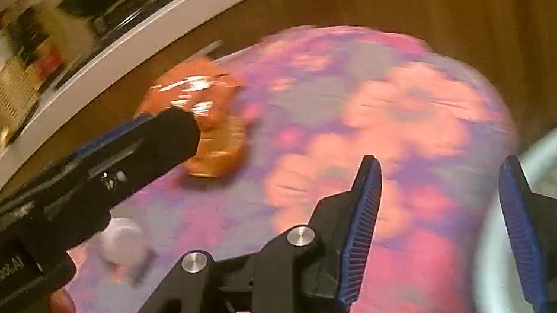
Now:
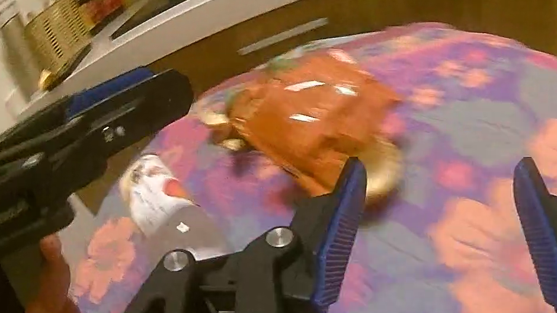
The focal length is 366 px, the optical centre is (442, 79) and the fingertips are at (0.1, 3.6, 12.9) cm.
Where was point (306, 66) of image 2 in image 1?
[175, 73]
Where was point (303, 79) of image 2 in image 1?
[173, 81]
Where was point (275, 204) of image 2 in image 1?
[175, 188]
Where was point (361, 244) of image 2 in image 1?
[222, 200]
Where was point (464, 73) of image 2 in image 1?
[311, 60]
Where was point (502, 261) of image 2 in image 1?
[312, 196]
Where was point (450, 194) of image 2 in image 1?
[281, 152]
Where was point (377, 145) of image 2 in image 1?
[228, 124]
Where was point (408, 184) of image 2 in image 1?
[257, 152]
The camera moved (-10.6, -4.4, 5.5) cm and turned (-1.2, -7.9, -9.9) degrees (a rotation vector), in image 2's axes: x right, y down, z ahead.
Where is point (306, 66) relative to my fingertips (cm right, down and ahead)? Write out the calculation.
In image 1: (175, 73)
Lens distortion: too large to triangulate
Estimated depth: about 24.9 cm
Right of the camera: about -9.8 cm
Down from the camera: about -0.9 cm
From the fingertips = (right, down, depth) - fingertips = (-9.8, -0.9, 24.9) - (0.1, 3.6, 12.9) = (-9.9, -4.5, 12.0) cm
If I closed now, would that point be between the fingertips? no
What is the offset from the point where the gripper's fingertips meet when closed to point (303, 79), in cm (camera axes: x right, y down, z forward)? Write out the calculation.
In image 1: (173, 81)
Lens distortion: too large to triangulate
Estimated depth: about 24.2 cm
Right of the camera: about -9.7 cm
Down from the camera: about 0.0 cm
From the fingertips = (right, down, depth) - fingertips = (-9.7, 0.0, 24.2) - (0.1, 3.6, 12.9) = (-9.8, -3.6, 11.3) cm
If I closed now, would that point be between the fingertips? no
